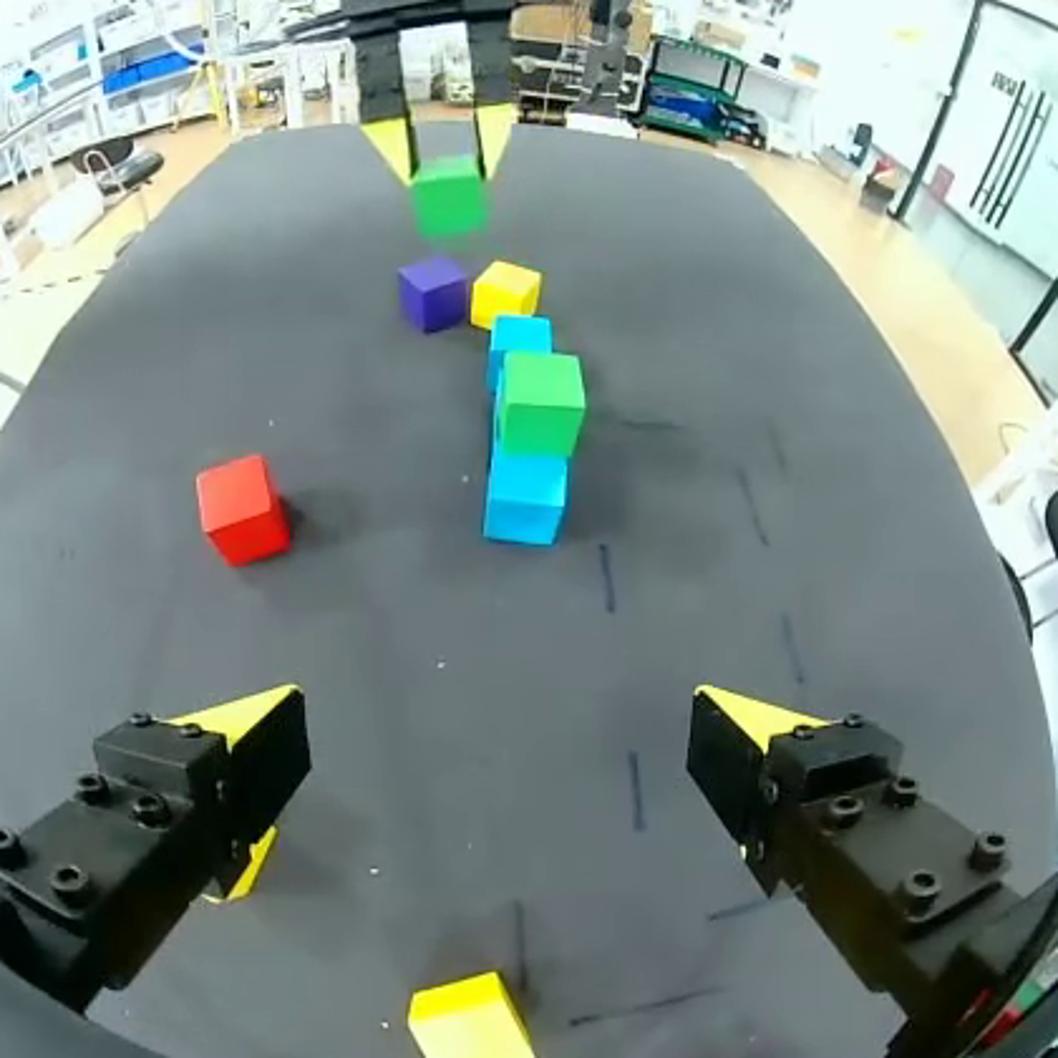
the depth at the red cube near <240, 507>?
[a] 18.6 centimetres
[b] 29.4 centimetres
a
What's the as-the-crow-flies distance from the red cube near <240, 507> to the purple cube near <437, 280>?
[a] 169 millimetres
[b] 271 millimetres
a
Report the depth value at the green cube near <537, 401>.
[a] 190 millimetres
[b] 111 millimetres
a
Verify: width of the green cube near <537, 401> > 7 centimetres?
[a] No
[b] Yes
a
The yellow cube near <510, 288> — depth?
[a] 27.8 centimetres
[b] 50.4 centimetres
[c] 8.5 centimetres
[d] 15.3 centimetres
a
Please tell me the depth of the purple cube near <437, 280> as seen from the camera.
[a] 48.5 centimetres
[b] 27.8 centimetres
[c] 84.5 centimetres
b
